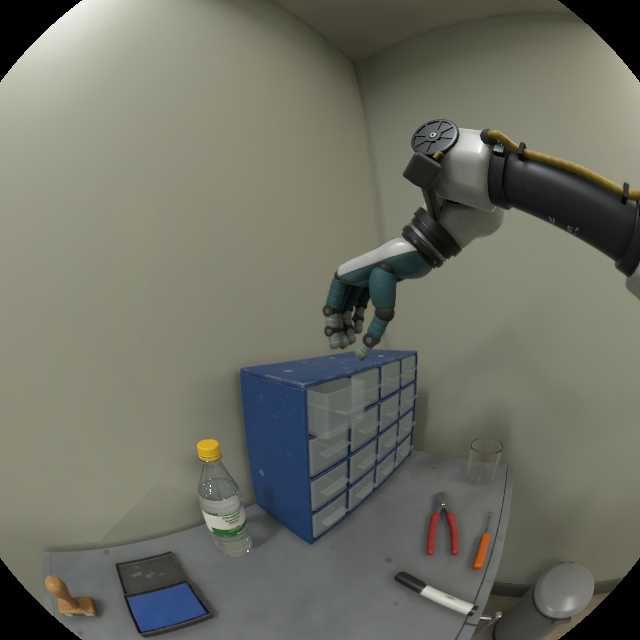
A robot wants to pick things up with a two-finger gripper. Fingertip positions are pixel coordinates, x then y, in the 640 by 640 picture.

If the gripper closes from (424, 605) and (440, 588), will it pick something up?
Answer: Yes

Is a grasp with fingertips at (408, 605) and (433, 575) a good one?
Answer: Yes

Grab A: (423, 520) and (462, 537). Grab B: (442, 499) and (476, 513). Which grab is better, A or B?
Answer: A

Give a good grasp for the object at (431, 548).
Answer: [[423, 521], [460, 521]]

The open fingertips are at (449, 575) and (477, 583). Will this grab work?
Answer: No

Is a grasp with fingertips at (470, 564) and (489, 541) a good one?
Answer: No

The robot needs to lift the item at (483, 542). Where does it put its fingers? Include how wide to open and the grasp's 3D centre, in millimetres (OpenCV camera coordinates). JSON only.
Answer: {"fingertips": [[469, 552], [490, 554]], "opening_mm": 37, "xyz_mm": [251, 366, 183]}

